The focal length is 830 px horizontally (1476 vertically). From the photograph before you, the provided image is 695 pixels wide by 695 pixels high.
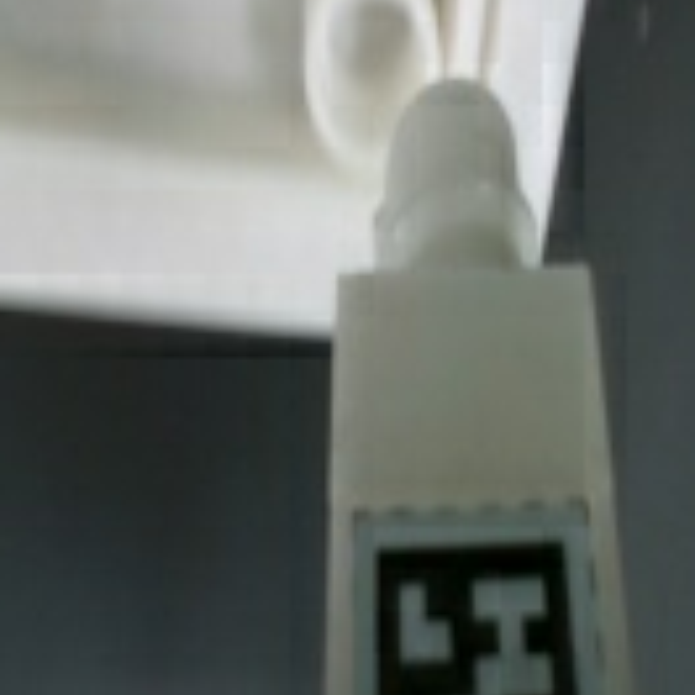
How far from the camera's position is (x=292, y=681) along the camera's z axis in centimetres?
31.3

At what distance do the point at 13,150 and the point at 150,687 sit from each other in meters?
0.137

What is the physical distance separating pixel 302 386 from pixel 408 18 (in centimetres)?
9.0

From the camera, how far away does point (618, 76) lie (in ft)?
0.766

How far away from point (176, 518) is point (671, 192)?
17.0cm

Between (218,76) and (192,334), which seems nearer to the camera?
(218,76)

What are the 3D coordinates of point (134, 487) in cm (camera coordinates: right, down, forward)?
(-6.9, 2.6, 27.8)

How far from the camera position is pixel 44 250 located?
0.702 feet

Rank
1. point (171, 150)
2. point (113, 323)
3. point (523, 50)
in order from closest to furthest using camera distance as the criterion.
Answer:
point (523, 50), point (171, 150), point (113, 323)

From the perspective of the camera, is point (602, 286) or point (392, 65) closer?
point (392, 65)

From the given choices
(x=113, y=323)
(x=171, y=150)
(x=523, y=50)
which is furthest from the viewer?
(x=113, y=323)

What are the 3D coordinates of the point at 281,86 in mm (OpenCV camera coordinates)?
(-17, -39, 229)

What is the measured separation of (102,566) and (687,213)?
0.201 m

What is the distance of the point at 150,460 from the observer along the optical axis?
274mm

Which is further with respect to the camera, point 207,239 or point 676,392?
point 676,392

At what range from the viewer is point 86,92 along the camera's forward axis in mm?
228

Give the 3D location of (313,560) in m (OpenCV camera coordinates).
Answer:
(-0.012, 0.042, 0.292)

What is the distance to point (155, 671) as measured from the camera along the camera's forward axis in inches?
12.10

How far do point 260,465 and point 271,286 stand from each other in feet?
0.215

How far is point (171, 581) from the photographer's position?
0.960 ft

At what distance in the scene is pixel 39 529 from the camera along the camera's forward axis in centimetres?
28.2

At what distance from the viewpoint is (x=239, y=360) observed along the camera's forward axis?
0.858 feet
